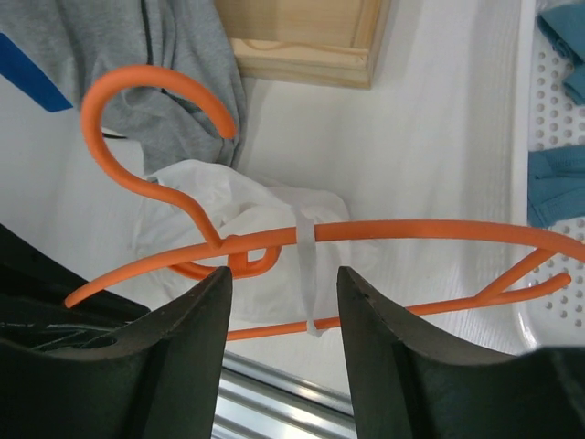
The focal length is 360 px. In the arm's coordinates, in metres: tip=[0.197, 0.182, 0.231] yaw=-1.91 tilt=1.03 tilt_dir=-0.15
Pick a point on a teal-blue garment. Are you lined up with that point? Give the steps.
Teal-blue garment: pixel (558, 168)
Going straight down, the gripper lands at: (351, 271)
Offset right in the image: about 0.180 m
Offset up in the image: about 0.088 m
Image right, in the arm's axes = (cos(yaw), sin(yaw)) = (cos(-1.91), sin(-1.91)) = (-0.333, -0.943)
Image up, in the arm's axes = (-sin(yaw), cos(yaw)) = (0.943, -0.333)
Move = offset right * image right + offset up * image up = 0.180 * (-0.333, -0.943) + 0.088 * (0.943, -0.333) = (0.023, -0.199) m
Target = tip + move = (0.197, 0.182) + (0.023, -0.199) = (0.220, -0.017) m
Distance to move = sqrt(0.023^2 + (-0.199)^2) = 0.200 m
Lined up (within 0.02 m)? 0.200 >= 0.02, so no
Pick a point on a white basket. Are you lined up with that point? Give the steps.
White basket: pixel (551, 319)
Going straight down, the gripper lands at: (351, 271)
Offset right in the image: about 0.170 m
Offset up in the image: about -0.041 m
Image right, in the arm's axes = (cos(yaw), sin(yaw)) = (cos(-1.91), sin(-1.91)) = (-0.333, -0.943)
Image up, in the arm's axes = (-sin(yaw), cos(yaw)) = (0.943, -0.333)
Move = offset right * image right + offset up * image up = 0.170 * (-0.333, -0.943) + (-0.041) * (0.943, -0.333) = (-0.095, -0.147) m
Target = tip + move = (0.197, 0.182) + (-0.095, -0.147) = (0.102, 0.035) m
Distance to move = sqrt((-0.095)^2 + (-0.147)^2) = 0.175 m
Lined up (within 0.02 m)? 0.175 >= 0.02, so no
